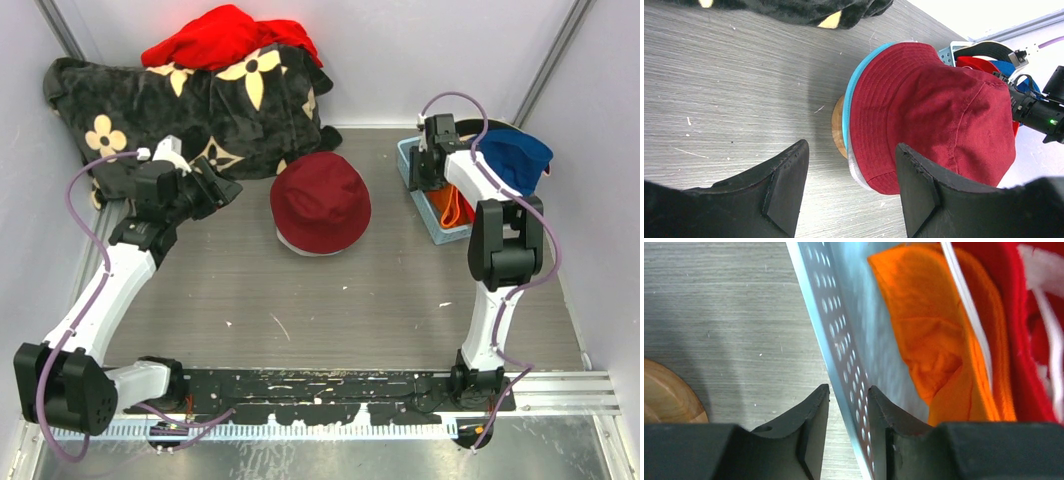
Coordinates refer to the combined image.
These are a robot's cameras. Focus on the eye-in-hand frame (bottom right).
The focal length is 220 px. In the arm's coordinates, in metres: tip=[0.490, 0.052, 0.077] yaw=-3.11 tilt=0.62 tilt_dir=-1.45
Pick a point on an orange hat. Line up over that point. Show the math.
Orange hat: pixel (926, 331)
Where the gripper would land: (846, 389)
Offset right in the picture ≈ 0.058 m
Offset up in the picture ≈ 0.038 m
Picture right, in the arm's axes = (cos(yaw), sin(yaw)) = (cos(-3.11), sin(-3.11)) = (-1.000, -0.032)
Picture up, in the arm's axes = (-sin(yaw), cos(yaw)) = (0.032, -1.000)
Move = offset right * picture right + offset up * picture up = 0.058 * (-1.000, -0.032) + 0.038 * (0.032, -1.000) = (-0.057, -0.040) m
New position = tip + move = (0.490, 0.052) + (-0.057, -0.040) = (0.433, 0.012) m
Distance to move = sqrt((-0.057)^2 + (-0.040)^2) = 0.070 m
Lined up already (within 0.02 m)? 0.070 >= 0.02, so no
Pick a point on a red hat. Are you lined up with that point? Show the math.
Red hat: pixel (1025, 341)
Where the gripper would land: (846, 389)
Offset right in the picture ≈ 0.060 m
Offset up in the picture ≈ 0.045 m
Picture right, in the arm's axes = (cos(yaw), sin(yaw)) = (cos(-3.11), sin(-3.11)) = (-1.000, -0.032)
Picture up, in the arm's axes = (-sin(yaw), cos(yaw)) = (0.032, -1.000)
Move = offset right * picture right + offset up * picture up = 0.060 * (-1.000, -0.032) + 0.045 * (0.032, -1.000) = (-0.059, -0.047) m
New position = tip + move = (0.490, 0.052) + (-0.059, -0.047) = (0.431, 0.005) m
Distance to move = sqrt((-0.059)^2 + (-0.047)^2) = 0.075 m
Lined up (within 0.02 m)? 0.075 >= 0.02, so no
